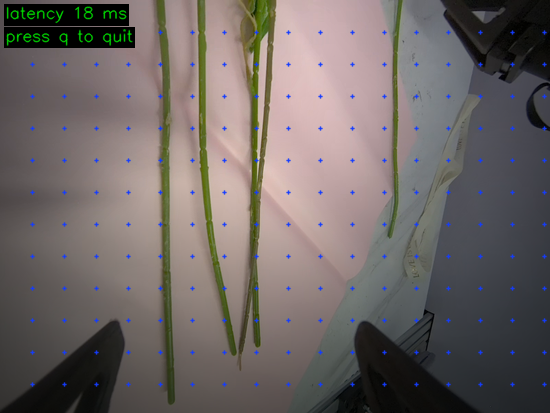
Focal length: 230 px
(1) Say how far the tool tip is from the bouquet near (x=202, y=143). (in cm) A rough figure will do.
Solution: 12 centimeters.
